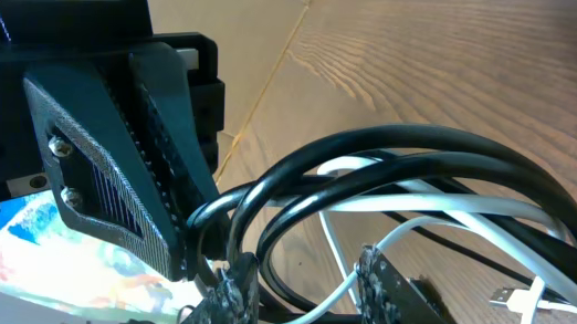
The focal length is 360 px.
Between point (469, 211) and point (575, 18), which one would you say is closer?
point (469, 211)

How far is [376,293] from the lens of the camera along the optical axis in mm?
72

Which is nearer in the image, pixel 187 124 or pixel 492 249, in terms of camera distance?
pixel 187 124

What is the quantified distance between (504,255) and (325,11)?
625 millimetres

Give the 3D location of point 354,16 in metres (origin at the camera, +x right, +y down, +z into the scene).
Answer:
(0.111, -0.245, 0.592)

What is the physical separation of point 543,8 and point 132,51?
30.4 cm

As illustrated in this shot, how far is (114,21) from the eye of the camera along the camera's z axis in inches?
5.36

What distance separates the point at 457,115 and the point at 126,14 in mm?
273

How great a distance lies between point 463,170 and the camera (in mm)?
79

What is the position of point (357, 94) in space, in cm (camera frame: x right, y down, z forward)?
(9.4, -9.1, 48.2)

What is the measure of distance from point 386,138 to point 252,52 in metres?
0.842

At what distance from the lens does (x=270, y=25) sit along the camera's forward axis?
85.9 centimetres

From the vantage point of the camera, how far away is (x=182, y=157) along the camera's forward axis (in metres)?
0.109

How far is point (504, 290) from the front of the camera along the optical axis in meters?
0.222

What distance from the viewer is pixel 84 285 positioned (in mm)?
1050

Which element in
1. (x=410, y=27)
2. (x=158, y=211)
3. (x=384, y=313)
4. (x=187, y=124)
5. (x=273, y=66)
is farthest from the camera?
(x=273, y=66)

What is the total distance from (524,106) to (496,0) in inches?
4.92

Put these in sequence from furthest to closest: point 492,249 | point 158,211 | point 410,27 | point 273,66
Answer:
point 273,66, point 410,27, point 492,249, point 158,211

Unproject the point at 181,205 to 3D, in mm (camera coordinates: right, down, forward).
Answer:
(-32, 13, 110)

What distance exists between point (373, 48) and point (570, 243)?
444mm

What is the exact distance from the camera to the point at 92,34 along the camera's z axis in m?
0.136

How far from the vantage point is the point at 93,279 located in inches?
41.30

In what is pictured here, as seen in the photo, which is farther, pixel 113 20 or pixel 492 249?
pixel 492 249
